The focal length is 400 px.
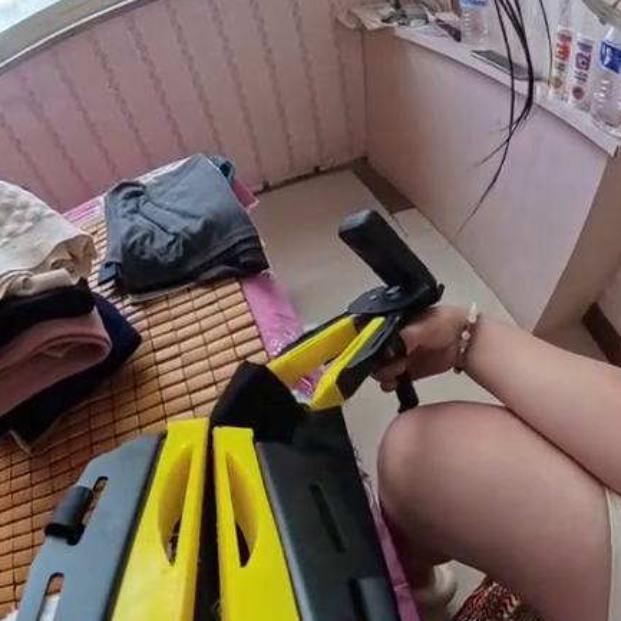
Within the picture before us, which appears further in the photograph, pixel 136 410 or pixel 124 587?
pixel 136 410

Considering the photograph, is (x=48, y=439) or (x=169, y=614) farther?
(x=48, y=439)

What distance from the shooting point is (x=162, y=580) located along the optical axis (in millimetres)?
59

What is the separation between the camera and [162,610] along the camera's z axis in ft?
0.17

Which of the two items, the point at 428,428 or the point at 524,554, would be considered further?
the point at 428,428

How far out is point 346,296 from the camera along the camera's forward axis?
1450 millimetres

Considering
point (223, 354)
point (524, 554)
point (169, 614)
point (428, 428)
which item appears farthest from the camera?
point (223, 354)

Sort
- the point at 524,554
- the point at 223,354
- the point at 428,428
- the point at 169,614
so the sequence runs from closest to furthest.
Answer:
the point at 169,614, the point at 524,554, the point at 428,428, the point at 223,354

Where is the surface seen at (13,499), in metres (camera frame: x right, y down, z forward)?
(-0.501, 0.301, 0.501)

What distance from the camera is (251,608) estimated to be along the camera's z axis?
58 millimetres

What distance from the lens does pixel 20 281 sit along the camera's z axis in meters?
0.46

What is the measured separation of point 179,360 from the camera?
61.6cm

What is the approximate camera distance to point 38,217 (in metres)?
0.52

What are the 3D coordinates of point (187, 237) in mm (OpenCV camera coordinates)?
(-210, -135, 695)

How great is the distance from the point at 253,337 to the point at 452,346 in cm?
30.3

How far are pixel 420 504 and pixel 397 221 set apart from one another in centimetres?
140.6

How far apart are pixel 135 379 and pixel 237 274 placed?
9.97 inches

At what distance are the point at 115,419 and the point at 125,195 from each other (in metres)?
0.51

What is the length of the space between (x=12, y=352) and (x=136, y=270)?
11.03 inches

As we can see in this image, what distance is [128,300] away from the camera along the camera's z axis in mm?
705

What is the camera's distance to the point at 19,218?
1.685ft

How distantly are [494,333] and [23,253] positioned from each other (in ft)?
2.08

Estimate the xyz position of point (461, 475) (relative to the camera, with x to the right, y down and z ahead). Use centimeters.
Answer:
(17.5, 17.1, 41.4)
